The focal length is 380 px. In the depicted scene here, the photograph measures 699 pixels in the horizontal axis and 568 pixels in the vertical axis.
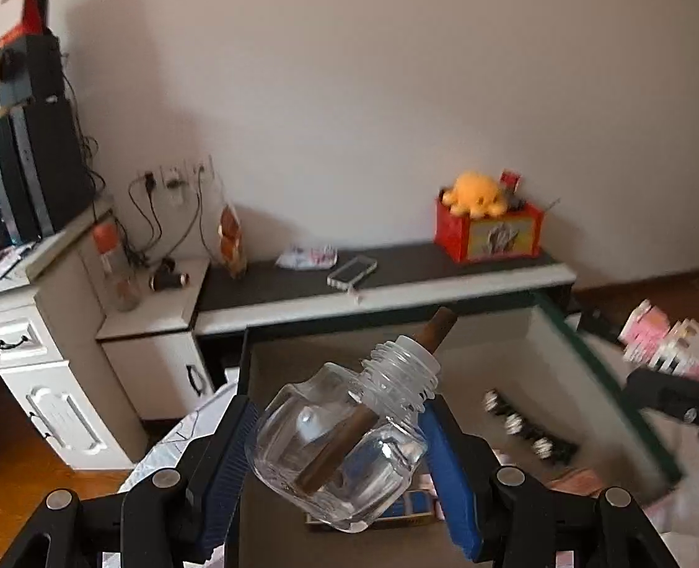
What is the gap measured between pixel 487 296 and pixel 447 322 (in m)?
0.233

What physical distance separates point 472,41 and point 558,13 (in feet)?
1.404

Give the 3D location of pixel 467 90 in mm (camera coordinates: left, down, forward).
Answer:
(-391, -639, 1102)

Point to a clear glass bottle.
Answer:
[343,455]

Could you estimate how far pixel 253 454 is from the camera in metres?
0.099

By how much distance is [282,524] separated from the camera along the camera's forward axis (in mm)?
204

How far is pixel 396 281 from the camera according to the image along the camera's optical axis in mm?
1087

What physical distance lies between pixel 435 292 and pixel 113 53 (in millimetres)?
1212

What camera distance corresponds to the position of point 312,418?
0.103 metres

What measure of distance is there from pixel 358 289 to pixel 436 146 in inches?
21.68

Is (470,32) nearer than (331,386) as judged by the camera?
No

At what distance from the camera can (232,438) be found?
9.0cm

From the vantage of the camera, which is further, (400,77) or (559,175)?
(559,175)

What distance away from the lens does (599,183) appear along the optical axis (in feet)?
4.392

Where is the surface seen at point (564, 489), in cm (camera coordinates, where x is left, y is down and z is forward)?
(-12.8, 11.8, 17.5)

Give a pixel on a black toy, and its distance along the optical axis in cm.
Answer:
(522, 430), 25.0 cm

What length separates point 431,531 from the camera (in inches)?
7.74

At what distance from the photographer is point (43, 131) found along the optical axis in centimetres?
69.5

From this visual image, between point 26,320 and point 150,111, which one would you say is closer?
point 26,320
